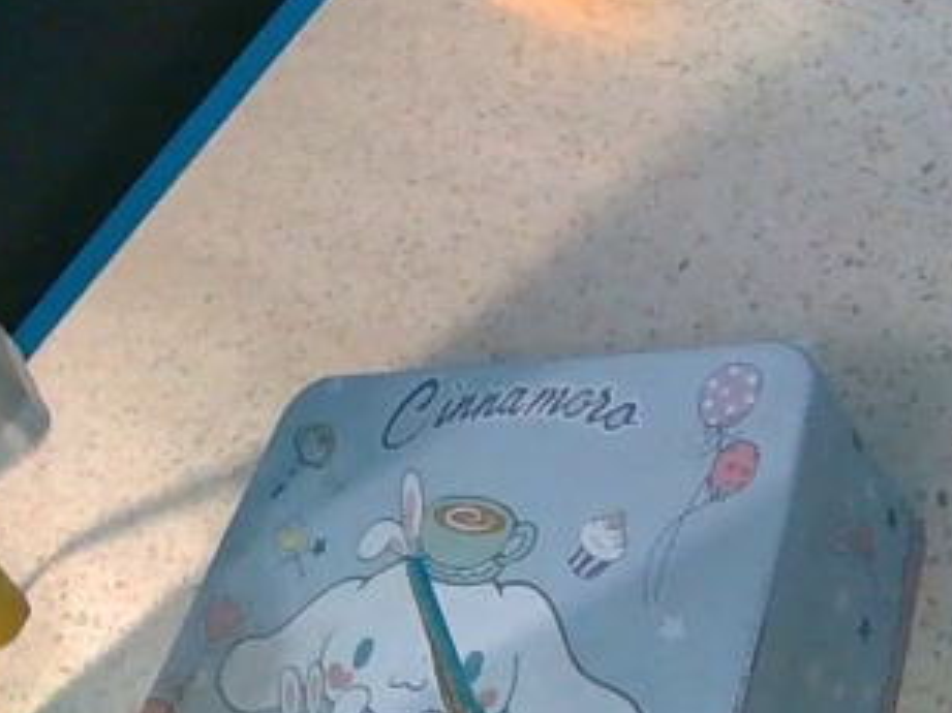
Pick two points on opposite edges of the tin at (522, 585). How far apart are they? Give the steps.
Physical size: about 18.9 cm
Opposite edges: (206, 570), (912, 605)
Apparent size = sqrt((912 - 206)^2 + (605 - 570)^2) = 707 px
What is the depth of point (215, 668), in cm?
31.7
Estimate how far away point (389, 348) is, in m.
0.490
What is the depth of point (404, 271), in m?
0.517
